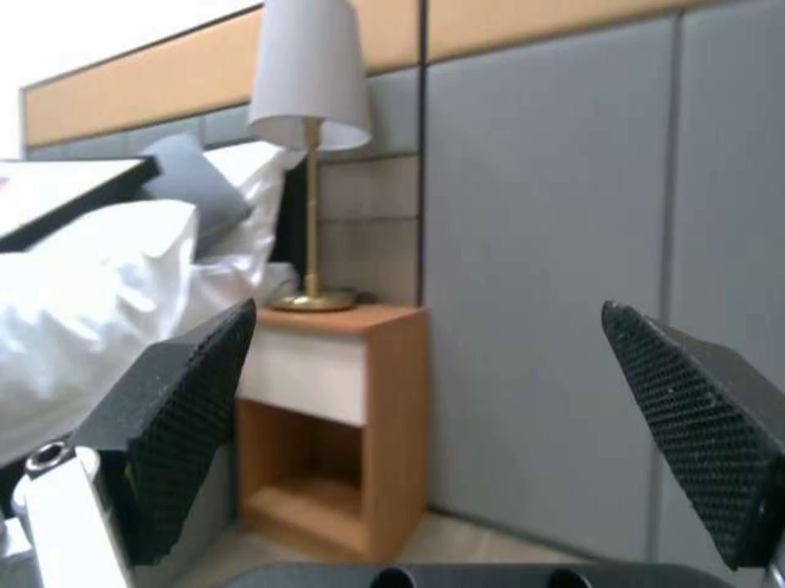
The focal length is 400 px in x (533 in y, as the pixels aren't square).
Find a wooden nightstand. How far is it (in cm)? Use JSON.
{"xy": [334, 394], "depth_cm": 83.3}
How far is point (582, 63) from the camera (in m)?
0.842
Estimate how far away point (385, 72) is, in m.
1.055
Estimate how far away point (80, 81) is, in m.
1.683
